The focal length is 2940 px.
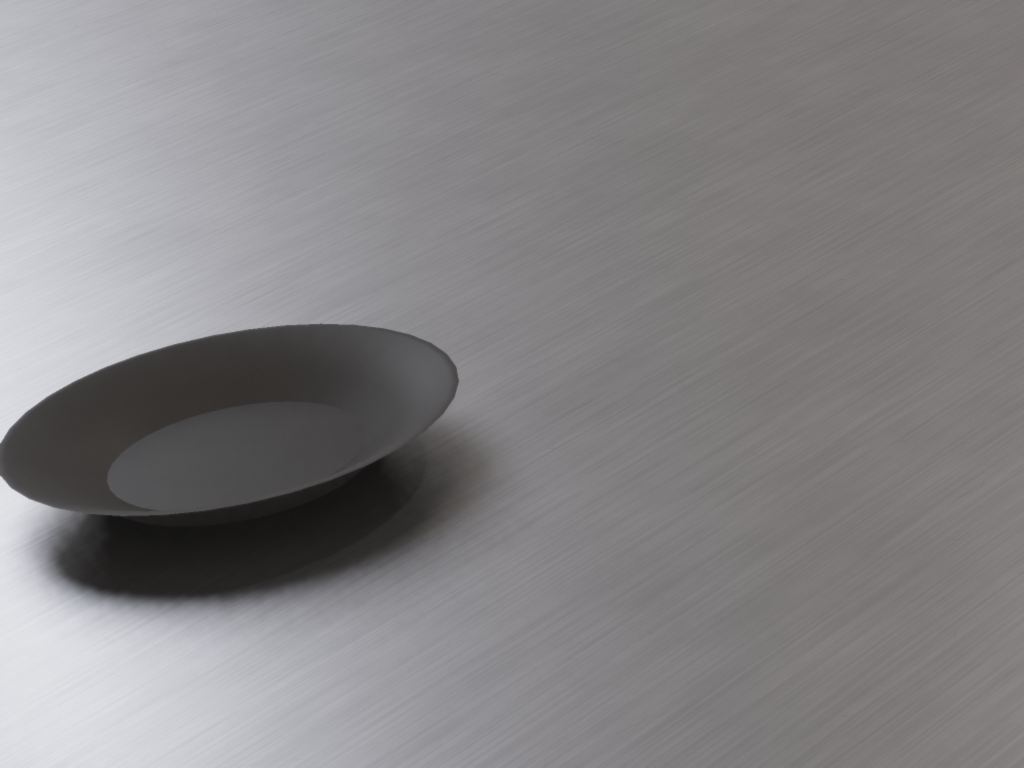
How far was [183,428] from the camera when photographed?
1.052 metres

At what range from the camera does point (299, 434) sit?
40.58 inches

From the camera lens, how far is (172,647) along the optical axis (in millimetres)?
898

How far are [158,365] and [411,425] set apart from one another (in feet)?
0.426

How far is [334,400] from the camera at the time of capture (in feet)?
3.452

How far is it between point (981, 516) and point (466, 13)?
0.709 m

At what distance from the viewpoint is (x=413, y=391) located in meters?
1.026

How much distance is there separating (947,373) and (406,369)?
7.50 inches

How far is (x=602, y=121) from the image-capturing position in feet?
4.373

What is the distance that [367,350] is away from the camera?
41.88 inches

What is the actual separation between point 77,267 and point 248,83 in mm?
258

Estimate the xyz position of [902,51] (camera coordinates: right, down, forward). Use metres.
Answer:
(0.181, -0.154, 1.364)

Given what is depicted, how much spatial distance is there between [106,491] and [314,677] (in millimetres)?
170

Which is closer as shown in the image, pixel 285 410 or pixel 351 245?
pixel 285 410

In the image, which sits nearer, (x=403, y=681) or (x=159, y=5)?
(x=403, y=681)

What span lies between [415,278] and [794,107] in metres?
0.227

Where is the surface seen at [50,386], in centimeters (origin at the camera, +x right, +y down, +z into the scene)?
(-17.7, 0.1, 112.4)

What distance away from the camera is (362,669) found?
86.6 centimetres

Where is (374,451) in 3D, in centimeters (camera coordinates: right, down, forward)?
(-4.6, 2.3, 98.8)

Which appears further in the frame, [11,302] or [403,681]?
[11,302]

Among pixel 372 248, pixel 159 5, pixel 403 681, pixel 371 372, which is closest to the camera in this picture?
pixel 403 681

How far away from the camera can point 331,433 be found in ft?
3.370

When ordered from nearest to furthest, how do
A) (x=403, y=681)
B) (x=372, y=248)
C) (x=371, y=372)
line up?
(x=403, y=681) → (x=371, y=372) → (x=372, y=248)
